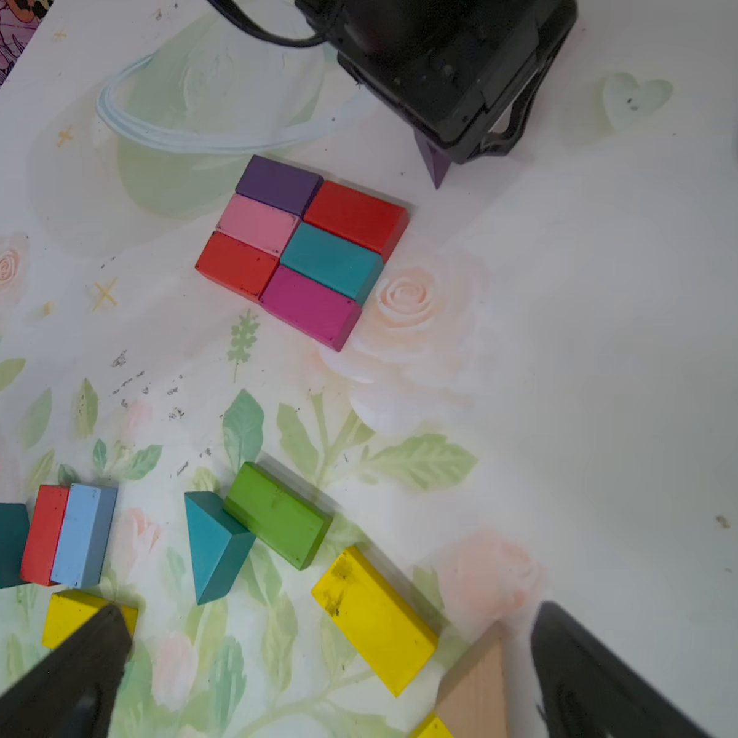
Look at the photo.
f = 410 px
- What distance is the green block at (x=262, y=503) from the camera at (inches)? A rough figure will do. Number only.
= 9
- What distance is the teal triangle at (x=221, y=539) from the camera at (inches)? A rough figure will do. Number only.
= 9
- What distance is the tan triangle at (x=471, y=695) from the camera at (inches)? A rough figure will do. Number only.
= 7
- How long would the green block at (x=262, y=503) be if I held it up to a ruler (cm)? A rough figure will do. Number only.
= 6
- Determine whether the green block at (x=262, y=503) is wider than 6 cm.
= No.
